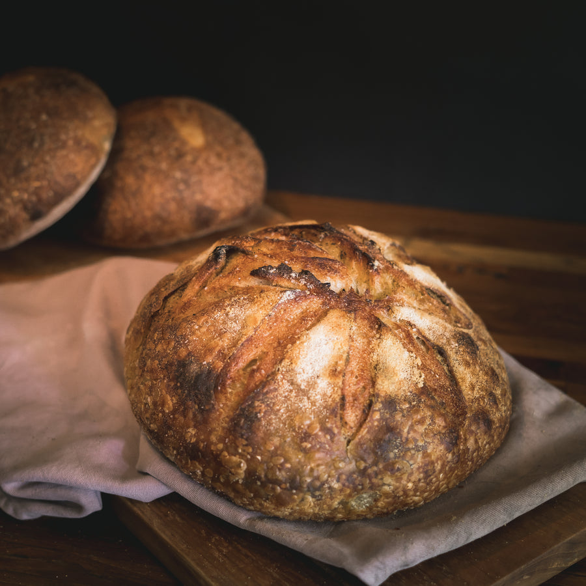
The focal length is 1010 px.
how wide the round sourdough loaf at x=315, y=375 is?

My estimate is 225 mm.

